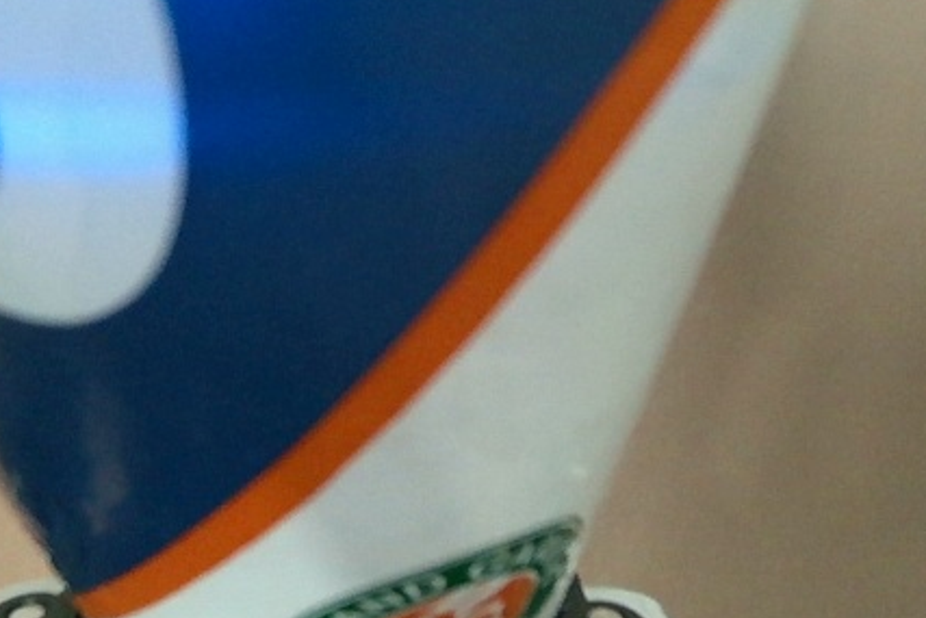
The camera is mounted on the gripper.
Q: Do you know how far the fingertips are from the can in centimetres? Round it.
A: 13 centimetres
